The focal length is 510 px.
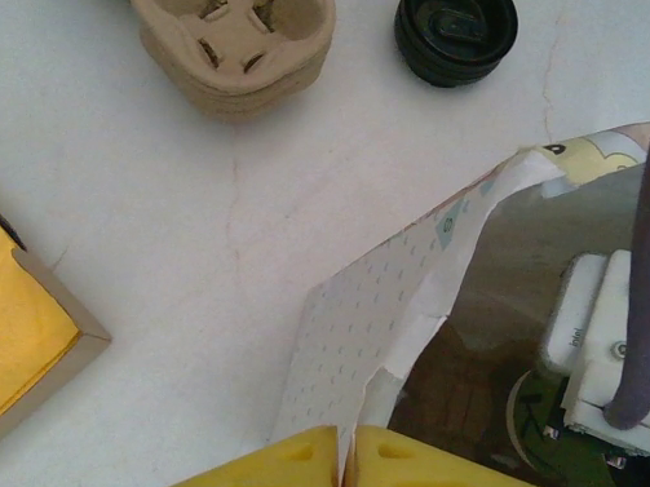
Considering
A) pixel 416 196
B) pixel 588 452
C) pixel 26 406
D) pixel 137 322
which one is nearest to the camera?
pixel 588 452

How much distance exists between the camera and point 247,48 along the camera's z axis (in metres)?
0.341

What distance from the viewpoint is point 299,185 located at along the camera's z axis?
0.366m

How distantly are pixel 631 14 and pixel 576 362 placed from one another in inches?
17.86

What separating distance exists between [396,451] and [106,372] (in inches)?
11.12

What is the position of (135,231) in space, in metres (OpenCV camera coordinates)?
(-0.125, -0.007, 0.339)

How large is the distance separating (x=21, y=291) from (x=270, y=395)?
161 millimetres

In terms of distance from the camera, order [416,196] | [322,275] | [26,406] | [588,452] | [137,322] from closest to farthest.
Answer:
[588,452], [26,406], [137,322], [322,275], [416,196]

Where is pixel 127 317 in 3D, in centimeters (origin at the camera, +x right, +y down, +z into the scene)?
(-12.6, 4.7, 32.5)

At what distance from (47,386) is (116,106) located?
190 millimetres

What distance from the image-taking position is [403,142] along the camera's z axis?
0.389 meters

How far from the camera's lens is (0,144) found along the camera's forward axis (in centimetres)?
33.7

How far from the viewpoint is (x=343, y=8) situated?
408mm

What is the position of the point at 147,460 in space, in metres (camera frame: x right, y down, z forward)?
(-0.108, 0.133, 0.307)

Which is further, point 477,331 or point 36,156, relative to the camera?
point 36,156

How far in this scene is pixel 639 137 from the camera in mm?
116

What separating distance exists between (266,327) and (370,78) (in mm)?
207

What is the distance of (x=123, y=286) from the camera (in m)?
0.329

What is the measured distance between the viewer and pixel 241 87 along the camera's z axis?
0.965 feet

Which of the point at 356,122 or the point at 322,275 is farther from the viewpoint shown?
the point at 356,122

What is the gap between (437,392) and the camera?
12.30 inches

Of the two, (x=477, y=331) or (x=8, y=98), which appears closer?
(x=477, y=331)

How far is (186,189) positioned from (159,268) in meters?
0.057
